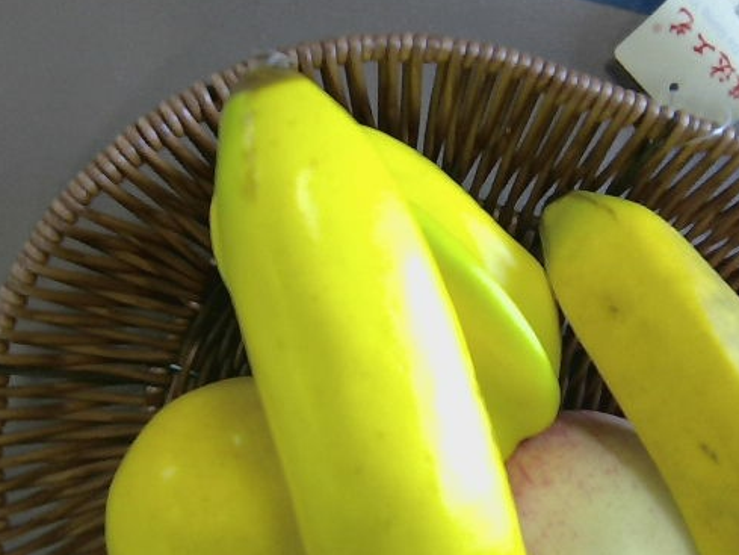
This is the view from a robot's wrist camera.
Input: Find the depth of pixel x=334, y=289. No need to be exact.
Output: 5 inches.
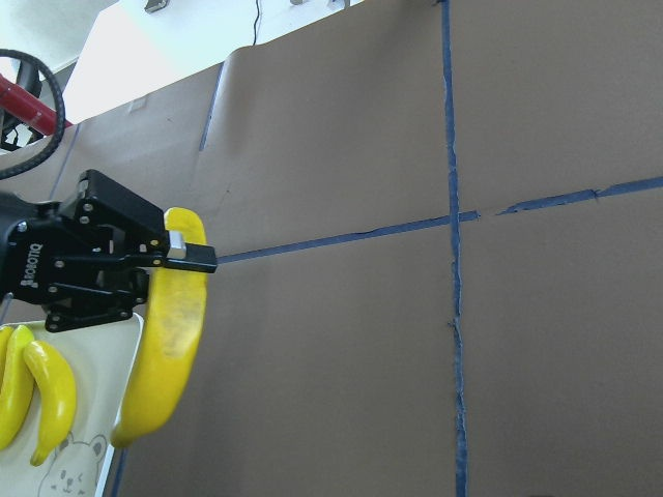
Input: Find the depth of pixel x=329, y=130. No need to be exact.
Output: 25 inches.
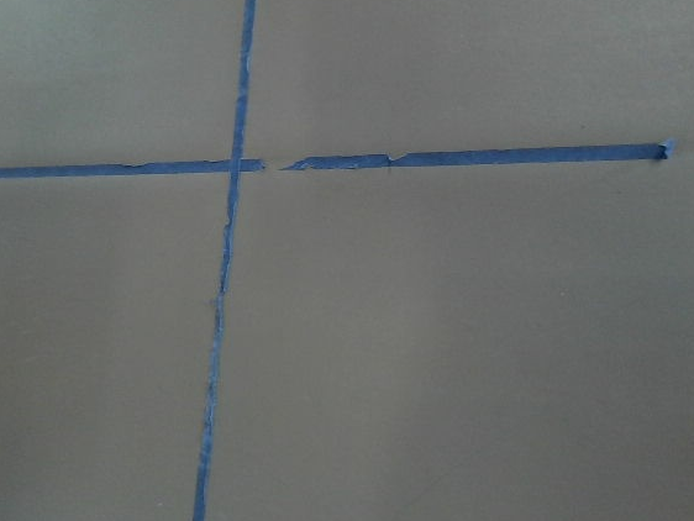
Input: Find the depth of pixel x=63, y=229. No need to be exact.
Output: 20 inches.
